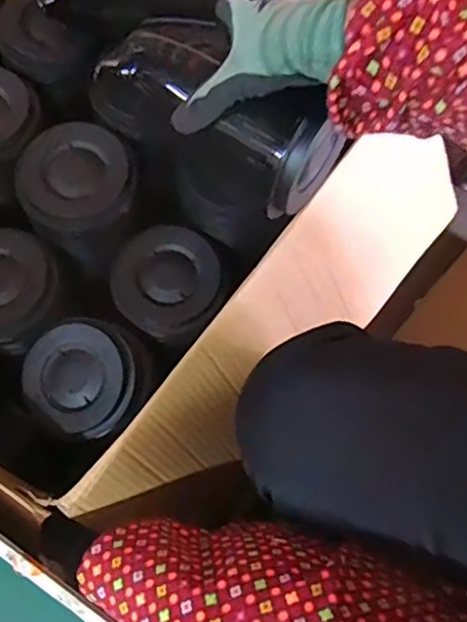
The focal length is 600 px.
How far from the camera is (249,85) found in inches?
18.02

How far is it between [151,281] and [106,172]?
0.392ft

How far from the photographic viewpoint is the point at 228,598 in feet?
1.17

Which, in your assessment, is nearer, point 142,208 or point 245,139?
point 245,139

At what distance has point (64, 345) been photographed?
600mm

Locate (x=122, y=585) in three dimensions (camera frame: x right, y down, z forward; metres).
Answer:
(-0.075, 0.184, 0.386)

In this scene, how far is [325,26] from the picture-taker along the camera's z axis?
16.24 inches

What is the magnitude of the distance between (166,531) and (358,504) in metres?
0.14

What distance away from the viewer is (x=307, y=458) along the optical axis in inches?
16.37

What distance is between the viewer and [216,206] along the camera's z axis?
60.7 centimetres

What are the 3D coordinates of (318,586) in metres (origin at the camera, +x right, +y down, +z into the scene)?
(0.050, 0.166, 0.357)

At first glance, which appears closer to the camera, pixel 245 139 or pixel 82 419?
pixel 245 139

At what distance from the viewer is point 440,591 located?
16.65 inches

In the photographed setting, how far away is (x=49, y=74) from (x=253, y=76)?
1.036 ft

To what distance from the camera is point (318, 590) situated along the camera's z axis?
0.35 metres

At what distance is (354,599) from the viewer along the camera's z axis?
36.6 centimetres

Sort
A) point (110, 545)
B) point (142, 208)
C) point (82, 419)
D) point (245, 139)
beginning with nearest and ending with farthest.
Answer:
point (110, 545)
point (245, 139)
point (82, 419)
point (142, 208)

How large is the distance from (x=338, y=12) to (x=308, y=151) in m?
0.13

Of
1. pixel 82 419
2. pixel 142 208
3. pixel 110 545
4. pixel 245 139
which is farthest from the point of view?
pixel 142 208

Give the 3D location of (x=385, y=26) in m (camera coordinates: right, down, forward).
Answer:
(0.088, -0.169, 0.384)

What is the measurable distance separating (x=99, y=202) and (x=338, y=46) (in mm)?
280

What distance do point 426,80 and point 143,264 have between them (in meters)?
0.34
